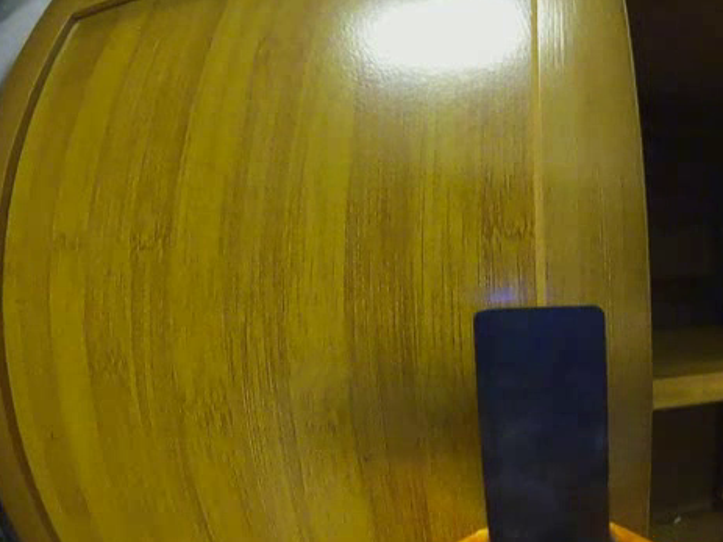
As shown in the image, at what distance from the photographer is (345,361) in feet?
0.462

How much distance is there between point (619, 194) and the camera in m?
0.128

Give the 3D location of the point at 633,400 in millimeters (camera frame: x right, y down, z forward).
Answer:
(74, 42, 119)

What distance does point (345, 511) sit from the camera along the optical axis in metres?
0.137

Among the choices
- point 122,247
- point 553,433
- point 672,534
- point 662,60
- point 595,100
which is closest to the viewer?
point 553,433

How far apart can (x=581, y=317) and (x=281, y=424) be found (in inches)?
3.68

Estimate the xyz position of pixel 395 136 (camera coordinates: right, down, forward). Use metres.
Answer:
(0.008, -0.045, 0.145)

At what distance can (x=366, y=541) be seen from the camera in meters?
0.135

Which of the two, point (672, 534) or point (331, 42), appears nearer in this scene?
point (331, 42)

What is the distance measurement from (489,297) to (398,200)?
1.61 inches

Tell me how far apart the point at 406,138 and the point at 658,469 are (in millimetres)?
559

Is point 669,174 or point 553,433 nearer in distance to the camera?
point 553,433

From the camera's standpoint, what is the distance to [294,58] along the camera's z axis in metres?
0.153

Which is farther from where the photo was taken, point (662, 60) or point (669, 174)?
point (669, 174)

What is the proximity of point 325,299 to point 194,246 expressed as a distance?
4.7cm

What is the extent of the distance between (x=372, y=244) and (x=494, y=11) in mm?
97

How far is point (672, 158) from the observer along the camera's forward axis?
0.463 metres

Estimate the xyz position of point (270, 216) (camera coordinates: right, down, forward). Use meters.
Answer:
(-0.028, -0.018, 0.148)

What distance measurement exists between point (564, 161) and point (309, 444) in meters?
0.119

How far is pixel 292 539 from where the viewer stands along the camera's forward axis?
0.138 metres

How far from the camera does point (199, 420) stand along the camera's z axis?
0.145 m

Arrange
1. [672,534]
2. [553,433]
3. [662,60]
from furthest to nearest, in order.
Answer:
[672,534] → [662,60] → [553,433]

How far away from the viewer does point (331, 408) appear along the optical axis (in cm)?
14.0
